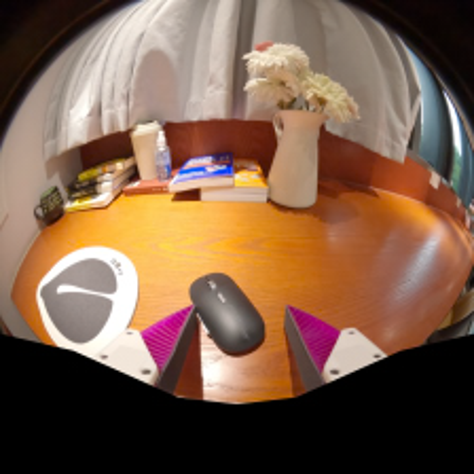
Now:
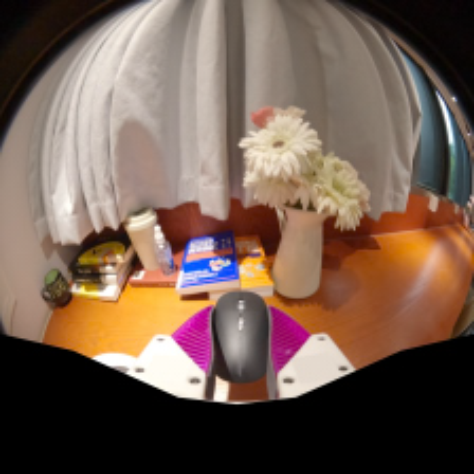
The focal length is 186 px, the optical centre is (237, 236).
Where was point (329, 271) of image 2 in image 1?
[325, 197]
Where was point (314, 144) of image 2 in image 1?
[303, 58]
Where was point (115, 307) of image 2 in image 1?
[104, 214]
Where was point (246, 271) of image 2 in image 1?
[241, 178]
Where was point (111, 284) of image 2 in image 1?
[105, 192]
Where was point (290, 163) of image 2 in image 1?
[281, 60]
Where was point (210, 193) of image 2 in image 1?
[214, 97]
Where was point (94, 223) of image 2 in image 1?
[103, 126]
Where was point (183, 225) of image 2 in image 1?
[185, 144]
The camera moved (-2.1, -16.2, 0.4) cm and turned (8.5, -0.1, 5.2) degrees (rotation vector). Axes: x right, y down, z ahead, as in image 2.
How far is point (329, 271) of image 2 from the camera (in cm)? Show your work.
Match in image 1: (325, 197)
Lens distortion: too large to triangulate
Estimated depth: about 47.6 cm
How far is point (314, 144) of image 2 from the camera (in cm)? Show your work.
Match in image 1: (303, 58)
Lens distortion: too large to triangulate
Estimated depth: about 21.7 cm
